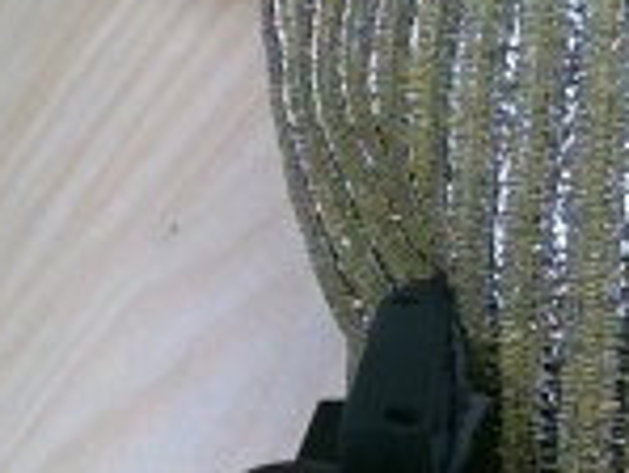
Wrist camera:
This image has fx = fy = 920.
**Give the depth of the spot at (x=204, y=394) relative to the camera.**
approximately 0.194 m

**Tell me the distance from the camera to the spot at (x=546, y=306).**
approximately 0.086 m

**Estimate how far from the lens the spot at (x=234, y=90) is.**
approximately 0.215 m

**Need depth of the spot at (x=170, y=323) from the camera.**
approximately 0.202 m

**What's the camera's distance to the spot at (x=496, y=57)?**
approximately 0.090 m

